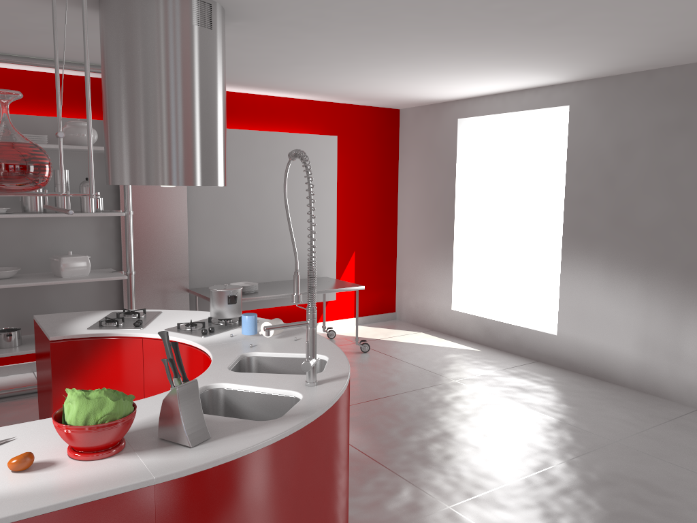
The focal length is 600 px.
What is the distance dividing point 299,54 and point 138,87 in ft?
5.49

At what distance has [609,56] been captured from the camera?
4.32 metres

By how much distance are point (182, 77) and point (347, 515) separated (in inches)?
86.8

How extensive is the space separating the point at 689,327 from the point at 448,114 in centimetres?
331

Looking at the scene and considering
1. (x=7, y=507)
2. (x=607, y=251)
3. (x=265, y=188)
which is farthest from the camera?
(x=265, y=188)

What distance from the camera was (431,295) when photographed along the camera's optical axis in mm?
7064

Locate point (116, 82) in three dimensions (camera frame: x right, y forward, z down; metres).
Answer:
(-1.16, 3.01, -0.90)

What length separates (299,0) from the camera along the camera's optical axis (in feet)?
10.1

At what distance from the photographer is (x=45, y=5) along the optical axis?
322 centimetres

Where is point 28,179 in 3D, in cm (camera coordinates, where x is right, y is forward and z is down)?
(-83, 156, -21)

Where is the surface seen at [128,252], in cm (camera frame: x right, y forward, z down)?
(-185, 508, -8)

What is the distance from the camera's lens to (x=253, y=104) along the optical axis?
20.5ft

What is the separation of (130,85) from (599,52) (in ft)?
10.3

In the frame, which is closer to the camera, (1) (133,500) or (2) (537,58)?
(1) (133,500)

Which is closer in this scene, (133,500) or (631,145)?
(133,500)

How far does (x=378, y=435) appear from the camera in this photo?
4.06 metres

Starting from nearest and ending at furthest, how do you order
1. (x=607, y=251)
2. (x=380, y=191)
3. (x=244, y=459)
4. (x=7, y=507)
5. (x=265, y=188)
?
(x=7, y=507), (x=244, y=459), (x=607, y=251), (x=265, y=188), (x=380, y=191)

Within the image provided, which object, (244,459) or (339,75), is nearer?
(244,459)

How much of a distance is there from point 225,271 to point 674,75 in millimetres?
4227

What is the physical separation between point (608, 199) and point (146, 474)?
15.1ft

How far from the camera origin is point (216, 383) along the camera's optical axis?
2.38 meters

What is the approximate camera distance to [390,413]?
4.45m

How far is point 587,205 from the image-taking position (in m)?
5.30
